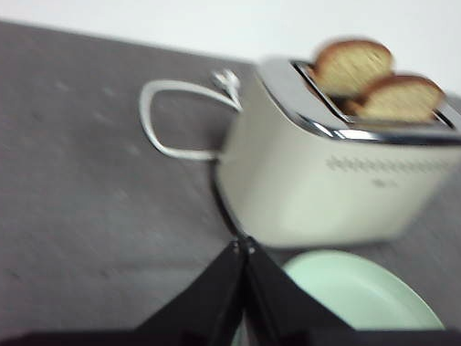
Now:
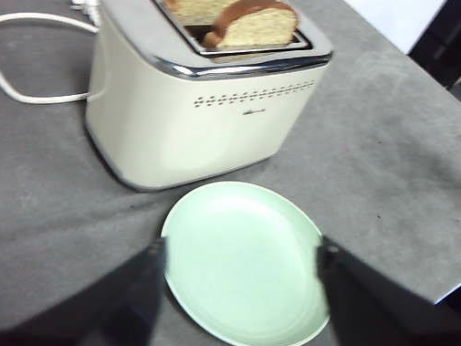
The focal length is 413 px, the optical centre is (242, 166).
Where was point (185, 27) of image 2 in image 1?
[327, 95]
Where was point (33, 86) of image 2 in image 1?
[175, 141]
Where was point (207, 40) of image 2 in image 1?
[347, 107]
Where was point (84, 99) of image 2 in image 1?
[216, 158]
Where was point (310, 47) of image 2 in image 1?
[450, 128]
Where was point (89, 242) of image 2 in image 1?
hidden
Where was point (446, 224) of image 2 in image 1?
out of view
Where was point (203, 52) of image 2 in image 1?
[343, 117]
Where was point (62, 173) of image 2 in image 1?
[187, 219]
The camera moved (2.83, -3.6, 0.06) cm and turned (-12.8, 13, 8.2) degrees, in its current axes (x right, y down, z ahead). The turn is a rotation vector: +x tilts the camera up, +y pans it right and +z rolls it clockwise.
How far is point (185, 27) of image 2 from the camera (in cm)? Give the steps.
Match in image 1: (327, 95)
Lens distortion: small
Corrected for the turn = (327, 95) rotated by (12.8, -13, -8.2) degrees = (216, -9)
Parallax in y = -9 - 27 = -36 px
Pixels from centre = -9 - 166 = -175 px
Depth = (focal length * move down - pixels from centre * move ahead) / parallax = (413 * (-3.6) - (-175) * 0.06) / (-36) = (-1486.8 - (-10.5)) / (-36) = -1476.3 / (-36) = 41.0 cm
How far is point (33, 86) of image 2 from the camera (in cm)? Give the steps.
Match in image 1: (175, 141)
Lens distortion: small
Corrected for the turn = (175, 141) rotated by (12.8, -13, -8.2) degrees = (58, 59)
Parallax in y = 59 - 86 = -27 px
Pixels from centre = 59 - 166 = -107 px
Depth = (focal length * move down - pixels from centre * move ahead) / parallax = (413 * (-3.6) - (-107) * 0.06) / (-27) = (-1486.8 - (-6.42)) / (-27) = -1480.38 / (-27) = 54.8 cm
